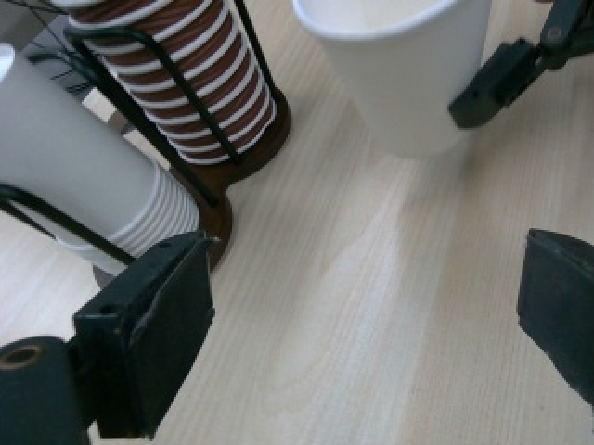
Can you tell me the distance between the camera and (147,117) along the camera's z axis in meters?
0.29

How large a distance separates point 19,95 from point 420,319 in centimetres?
21.8

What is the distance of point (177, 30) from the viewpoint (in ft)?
0.75

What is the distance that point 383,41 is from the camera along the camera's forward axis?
0.484 feet

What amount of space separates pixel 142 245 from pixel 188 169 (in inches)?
2.16

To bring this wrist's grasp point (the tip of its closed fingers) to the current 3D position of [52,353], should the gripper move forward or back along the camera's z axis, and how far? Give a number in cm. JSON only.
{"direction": "back", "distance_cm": 4.8}

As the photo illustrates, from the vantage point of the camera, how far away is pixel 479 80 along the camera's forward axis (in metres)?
0.17

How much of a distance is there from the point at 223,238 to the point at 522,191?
0.19 meters

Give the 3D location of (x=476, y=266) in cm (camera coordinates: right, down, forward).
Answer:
(10.0, 2.4, 21.7)

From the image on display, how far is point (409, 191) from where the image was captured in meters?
0.26

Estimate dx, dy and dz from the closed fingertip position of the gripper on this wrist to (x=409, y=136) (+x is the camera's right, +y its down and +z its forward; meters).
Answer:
(0.035, -0.050, 0.080)

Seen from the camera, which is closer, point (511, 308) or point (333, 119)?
point (511, 308)

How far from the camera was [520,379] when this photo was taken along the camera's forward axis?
18.1 cm

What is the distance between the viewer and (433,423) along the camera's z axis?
0.19m

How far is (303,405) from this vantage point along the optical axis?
211 millimetres

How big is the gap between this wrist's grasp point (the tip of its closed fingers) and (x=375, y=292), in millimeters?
124

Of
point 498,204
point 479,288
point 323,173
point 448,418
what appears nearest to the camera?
point 448,418

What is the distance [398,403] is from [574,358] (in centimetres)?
13.8

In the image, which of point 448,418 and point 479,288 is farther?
point 479,288

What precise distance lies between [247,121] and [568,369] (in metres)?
0.25

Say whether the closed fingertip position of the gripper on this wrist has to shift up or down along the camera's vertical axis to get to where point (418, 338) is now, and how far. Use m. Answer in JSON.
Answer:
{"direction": "down", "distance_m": 0.054}

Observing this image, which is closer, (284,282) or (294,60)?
(284,282)

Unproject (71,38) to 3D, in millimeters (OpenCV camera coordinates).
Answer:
(-124, -102, 234)

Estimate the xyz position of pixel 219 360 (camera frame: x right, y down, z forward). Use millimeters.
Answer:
(-45, 81, 241)

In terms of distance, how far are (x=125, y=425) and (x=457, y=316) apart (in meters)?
0.18

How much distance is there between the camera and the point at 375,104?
181 mm

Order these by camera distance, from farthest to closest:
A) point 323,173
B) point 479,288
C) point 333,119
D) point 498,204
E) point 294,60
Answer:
point 294,60
point 333,119
point 323,173
point 498,204
point 479,288
